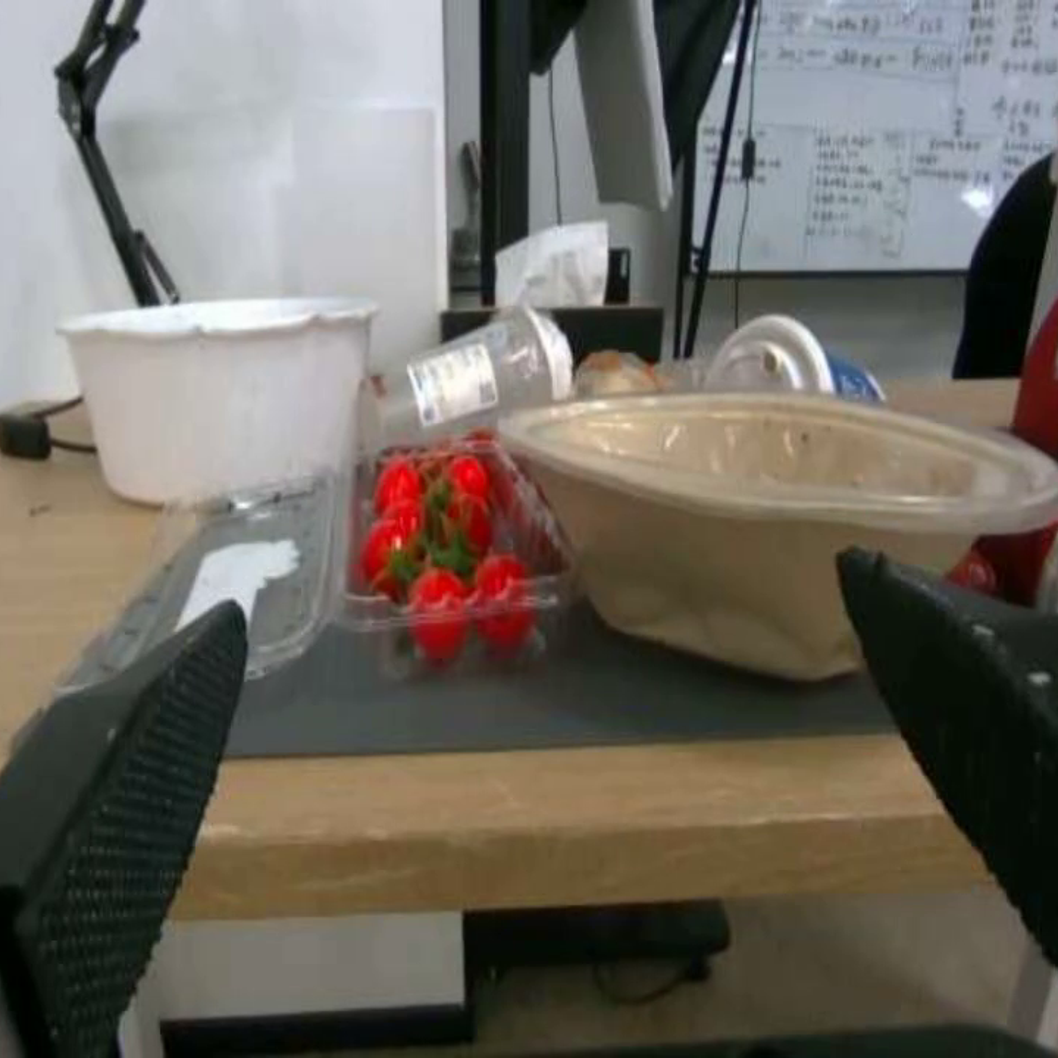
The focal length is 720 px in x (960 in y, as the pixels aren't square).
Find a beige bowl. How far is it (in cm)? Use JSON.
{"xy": [710, 509], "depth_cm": 21.9}
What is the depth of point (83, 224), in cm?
76.7
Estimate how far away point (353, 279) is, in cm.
75.4
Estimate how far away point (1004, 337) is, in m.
1.704
